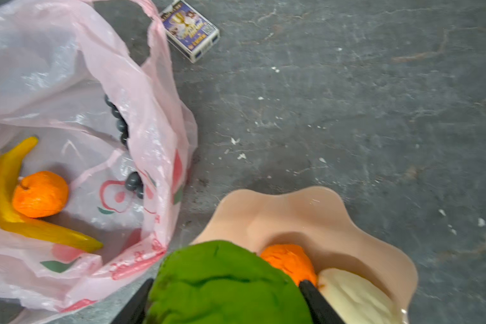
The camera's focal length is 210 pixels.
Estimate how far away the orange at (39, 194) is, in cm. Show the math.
Physical size: about 5.2 cm
Opposite edges: (35, 173), (44, 216)
Size in pixels = sqrt((44 - 35)^2 + (216 - 173)^2) = 44 px
Depth = focal length * physical size / size in pixels = 210 * 5.2 / 44 = 24.8 cm
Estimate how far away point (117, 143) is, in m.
0.31
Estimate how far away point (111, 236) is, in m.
0.28
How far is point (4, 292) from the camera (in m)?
0.21
